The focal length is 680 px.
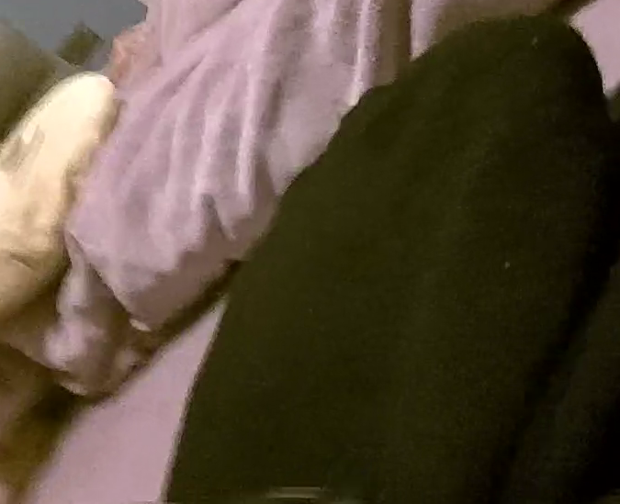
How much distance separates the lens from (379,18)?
1.264 ft

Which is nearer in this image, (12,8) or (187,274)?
(187,274)

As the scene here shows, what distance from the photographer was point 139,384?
2.040 ft

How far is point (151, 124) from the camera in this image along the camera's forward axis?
572mm

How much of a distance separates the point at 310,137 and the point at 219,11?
0.368 m

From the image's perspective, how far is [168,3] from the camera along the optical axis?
838 mm

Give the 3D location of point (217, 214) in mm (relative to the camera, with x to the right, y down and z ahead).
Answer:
(-67, -27, 488)

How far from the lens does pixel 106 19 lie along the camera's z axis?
227.1cm

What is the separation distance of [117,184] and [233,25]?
0.524 ft

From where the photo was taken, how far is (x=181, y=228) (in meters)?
0.509

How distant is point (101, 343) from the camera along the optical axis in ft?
2.072

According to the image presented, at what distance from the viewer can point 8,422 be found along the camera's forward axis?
0.741 m

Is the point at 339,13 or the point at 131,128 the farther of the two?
the point at 131,128

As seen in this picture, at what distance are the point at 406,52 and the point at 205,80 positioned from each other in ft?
0.621

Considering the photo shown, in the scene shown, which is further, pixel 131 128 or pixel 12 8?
pixel 12 8

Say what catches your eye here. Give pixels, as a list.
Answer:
- garment (451, 252)

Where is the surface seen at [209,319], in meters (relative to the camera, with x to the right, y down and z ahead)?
(-0.081, 0.053, 0.544)

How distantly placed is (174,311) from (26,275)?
0.162 m
